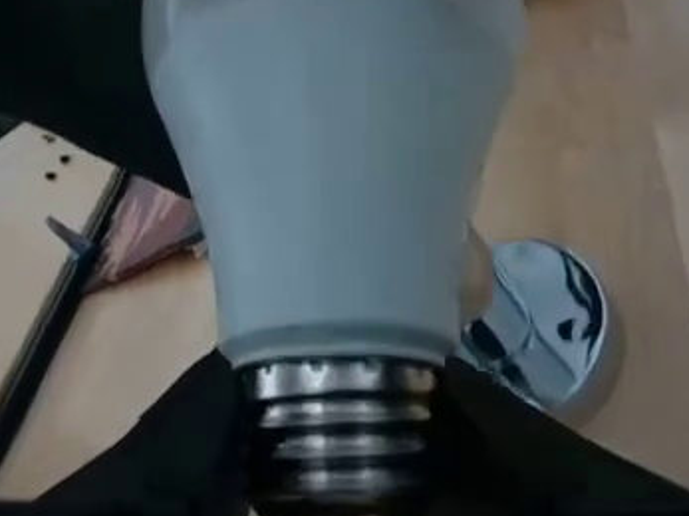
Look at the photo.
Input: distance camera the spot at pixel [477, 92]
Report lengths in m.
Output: 0.101 metres
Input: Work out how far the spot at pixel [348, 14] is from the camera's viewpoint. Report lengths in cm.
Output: 9.2 centimetres
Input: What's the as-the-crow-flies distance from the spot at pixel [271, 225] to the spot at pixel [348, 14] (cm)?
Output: 3.2 centimetres
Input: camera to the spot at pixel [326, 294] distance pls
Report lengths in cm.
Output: 9.0 centimetres
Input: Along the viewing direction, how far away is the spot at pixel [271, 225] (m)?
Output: 0.093 metres
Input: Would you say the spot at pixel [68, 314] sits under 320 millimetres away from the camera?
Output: no
